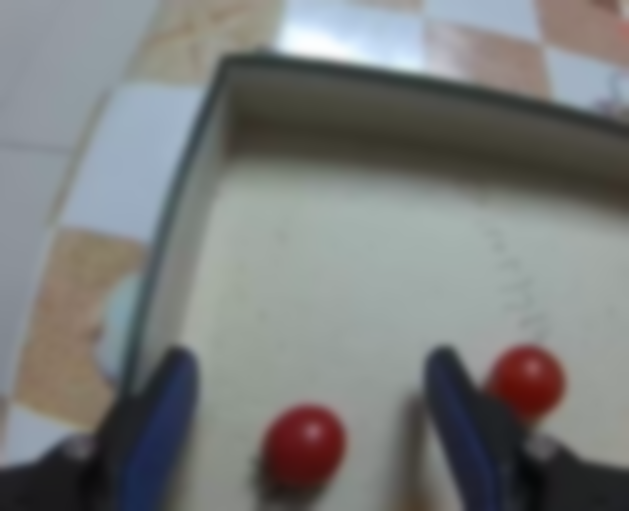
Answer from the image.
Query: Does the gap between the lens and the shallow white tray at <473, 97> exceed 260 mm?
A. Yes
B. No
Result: B.
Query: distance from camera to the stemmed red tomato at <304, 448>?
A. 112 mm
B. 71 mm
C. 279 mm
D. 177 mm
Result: A.
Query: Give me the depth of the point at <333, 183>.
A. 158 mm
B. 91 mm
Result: A.
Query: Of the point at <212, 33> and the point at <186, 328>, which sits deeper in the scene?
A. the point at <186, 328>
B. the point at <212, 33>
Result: B.
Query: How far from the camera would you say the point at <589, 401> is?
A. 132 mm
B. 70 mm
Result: A.
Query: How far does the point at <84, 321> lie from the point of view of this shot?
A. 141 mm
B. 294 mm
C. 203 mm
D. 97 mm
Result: A.
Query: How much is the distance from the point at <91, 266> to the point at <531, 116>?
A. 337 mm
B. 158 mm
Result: B.
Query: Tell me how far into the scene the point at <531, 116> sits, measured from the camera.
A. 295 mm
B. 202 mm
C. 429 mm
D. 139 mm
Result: D.
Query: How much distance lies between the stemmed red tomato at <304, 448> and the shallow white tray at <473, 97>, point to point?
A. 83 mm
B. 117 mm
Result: B.
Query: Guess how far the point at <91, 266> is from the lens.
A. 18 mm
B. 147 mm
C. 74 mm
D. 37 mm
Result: B.
